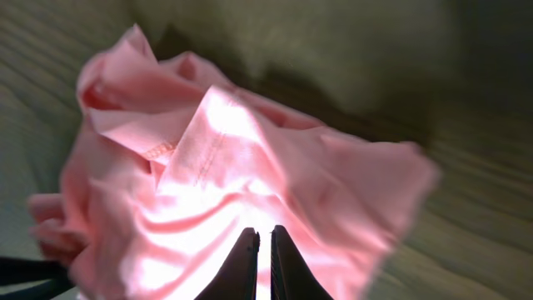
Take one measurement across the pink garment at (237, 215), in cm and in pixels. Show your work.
Physical size: about 19.8 cm
Edges: (74, 146), (373, 273)
Size in the image = sqrt((373 - 74)^2 + (273 - 146)^2) = 325 px
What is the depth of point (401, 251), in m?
0.16
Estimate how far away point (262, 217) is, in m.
0.16
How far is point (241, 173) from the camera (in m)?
0.15
